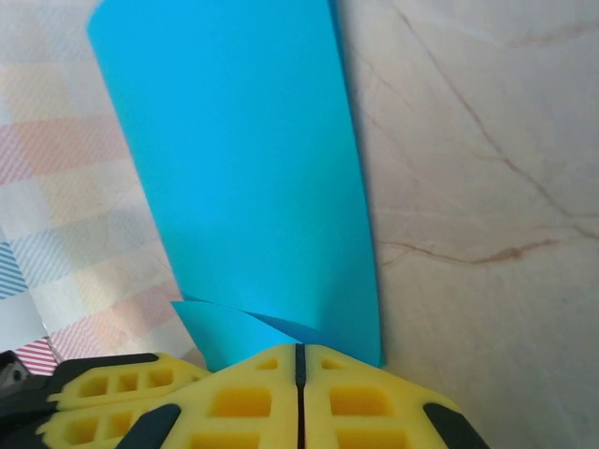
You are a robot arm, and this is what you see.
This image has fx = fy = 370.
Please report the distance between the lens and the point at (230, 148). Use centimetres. 9.4
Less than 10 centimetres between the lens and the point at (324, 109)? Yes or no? Yes.
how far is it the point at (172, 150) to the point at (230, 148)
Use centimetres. 3.0
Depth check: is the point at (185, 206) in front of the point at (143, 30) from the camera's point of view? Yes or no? No.
